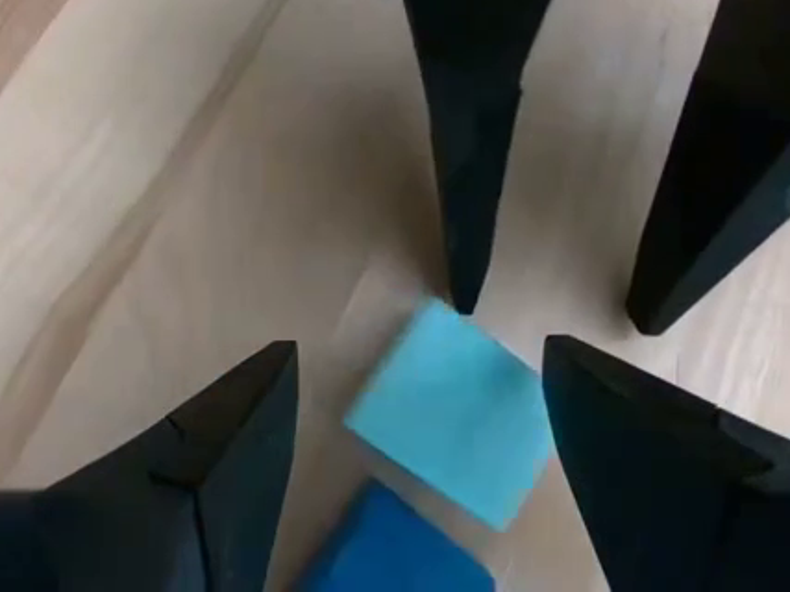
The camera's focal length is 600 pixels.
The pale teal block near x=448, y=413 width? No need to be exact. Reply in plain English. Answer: Something like 4 cm.
